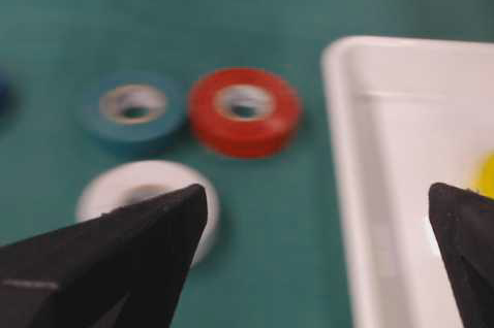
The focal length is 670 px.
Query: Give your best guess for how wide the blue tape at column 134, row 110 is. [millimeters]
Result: approximately 68mm
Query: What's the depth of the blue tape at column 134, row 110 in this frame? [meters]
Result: approximately 0.461m
